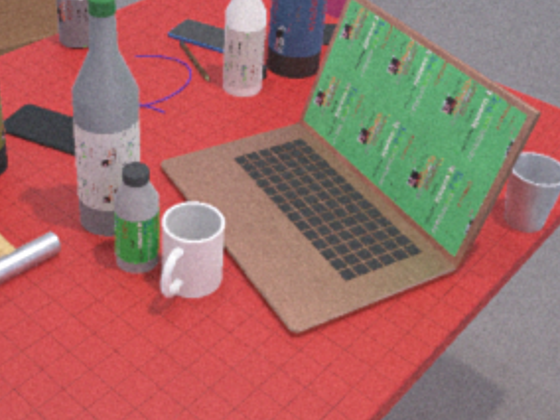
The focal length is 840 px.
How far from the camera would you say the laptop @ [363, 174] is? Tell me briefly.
Roughly 112.7 cm.
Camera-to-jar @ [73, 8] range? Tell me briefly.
Depth: 132.1 cm.
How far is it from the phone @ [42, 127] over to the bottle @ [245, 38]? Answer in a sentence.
I get 32.5 cm.
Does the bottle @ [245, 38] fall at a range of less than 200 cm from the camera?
yes
